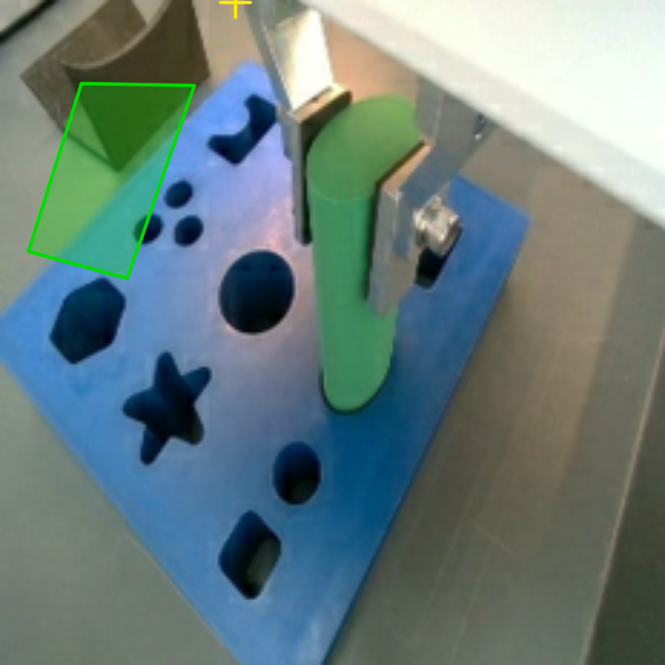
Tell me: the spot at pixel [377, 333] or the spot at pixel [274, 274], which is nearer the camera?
spot at pixel [377, 333]
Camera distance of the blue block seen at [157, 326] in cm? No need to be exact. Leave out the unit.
22
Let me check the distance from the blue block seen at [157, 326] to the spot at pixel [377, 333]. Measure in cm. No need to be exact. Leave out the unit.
13
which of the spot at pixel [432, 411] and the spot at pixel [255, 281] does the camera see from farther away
spot at pixel [255, 281]
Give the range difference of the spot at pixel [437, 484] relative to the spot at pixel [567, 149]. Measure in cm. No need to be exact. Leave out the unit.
16
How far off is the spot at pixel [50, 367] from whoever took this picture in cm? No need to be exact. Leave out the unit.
22
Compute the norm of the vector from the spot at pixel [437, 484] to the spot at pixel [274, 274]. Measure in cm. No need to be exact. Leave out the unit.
13
